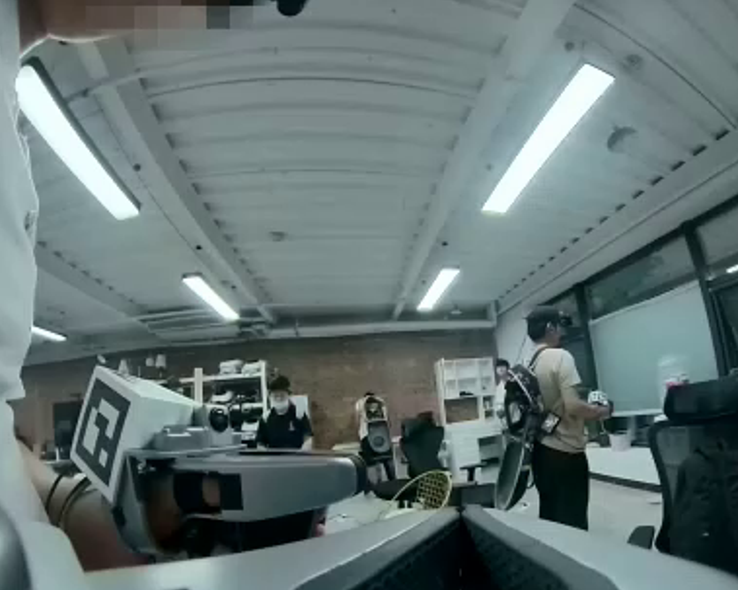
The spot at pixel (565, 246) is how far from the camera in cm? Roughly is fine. Close to 305 centimetres.
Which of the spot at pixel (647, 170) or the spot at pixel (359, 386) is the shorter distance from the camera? The spot at pixel (647, 170) is closer to the camera.
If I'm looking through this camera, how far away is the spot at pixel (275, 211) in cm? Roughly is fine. About 267 centimetres from the camera.
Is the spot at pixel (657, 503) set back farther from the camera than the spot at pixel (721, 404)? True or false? True
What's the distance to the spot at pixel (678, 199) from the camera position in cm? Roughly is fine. Estimated at 167 centimetres.
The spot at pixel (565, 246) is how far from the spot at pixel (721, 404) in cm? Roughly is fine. They're about 290 centimetres apart.
